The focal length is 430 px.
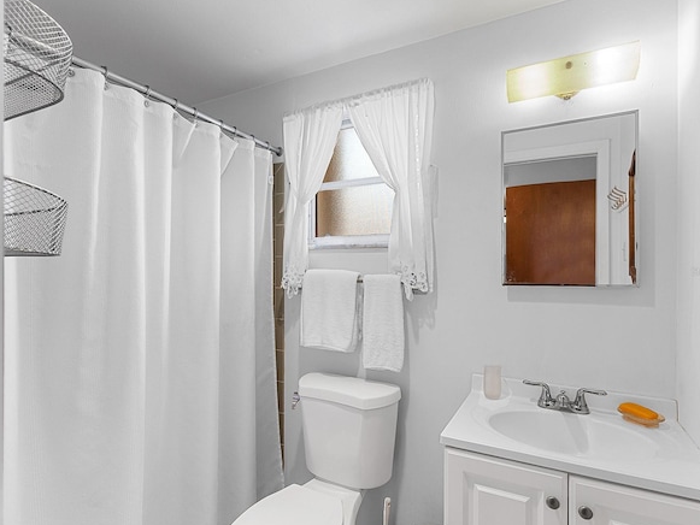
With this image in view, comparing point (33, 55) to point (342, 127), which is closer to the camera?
point (33, 55)

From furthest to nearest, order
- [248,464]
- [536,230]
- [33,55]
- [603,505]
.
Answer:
1. [248,464]
2. [536,230]
3. [603,505]
4. [33,55]

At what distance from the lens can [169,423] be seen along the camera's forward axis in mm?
1635

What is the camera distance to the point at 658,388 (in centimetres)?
145

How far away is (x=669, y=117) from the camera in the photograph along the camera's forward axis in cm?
145

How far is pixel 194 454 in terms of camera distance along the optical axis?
5.60 ft

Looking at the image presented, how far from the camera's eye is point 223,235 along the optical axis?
77.8 inches

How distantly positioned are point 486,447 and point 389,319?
721 mm

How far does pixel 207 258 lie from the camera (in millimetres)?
1793

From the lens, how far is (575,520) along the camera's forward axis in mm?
1116

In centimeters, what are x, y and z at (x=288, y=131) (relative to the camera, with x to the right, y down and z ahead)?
(-31, -67, 219)

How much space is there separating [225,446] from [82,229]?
3.86 ft

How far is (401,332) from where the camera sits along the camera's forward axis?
72.0 inches

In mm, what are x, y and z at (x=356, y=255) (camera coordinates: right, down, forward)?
(29, -31, 2042)

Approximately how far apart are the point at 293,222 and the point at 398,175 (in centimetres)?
59

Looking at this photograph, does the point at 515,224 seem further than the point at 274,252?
No

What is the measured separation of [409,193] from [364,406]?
916 mm

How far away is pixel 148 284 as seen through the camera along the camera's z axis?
61.1 inches

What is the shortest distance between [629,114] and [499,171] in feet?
1.52

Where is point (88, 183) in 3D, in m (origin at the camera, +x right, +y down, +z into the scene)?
(-0.81, -0.24, 1.32)

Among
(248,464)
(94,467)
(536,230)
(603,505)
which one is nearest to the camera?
(603,505)

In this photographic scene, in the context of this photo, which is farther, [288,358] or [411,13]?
[288,358]

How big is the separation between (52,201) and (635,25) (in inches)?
76.0
